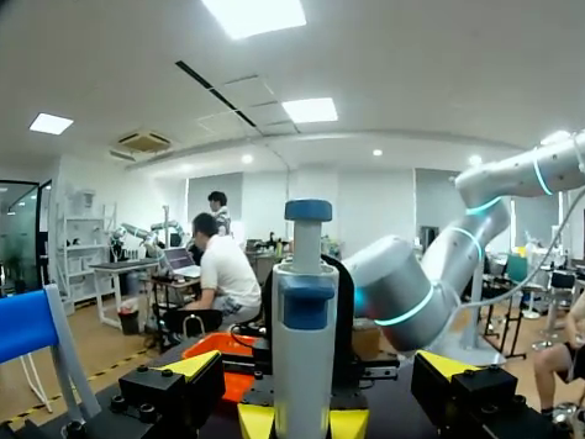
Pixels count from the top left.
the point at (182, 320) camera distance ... 113 cm
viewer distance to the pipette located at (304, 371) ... 8 cm
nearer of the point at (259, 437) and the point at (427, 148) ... the point at (259, 437)
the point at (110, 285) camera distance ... 386 cm
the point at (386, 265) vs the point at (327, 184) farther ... the point at (327, 184)
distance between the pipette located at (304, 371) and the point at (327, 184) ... 533 cm
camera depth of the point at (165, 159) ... 438 cm
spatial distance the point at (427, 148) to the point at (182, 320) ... 409 cm
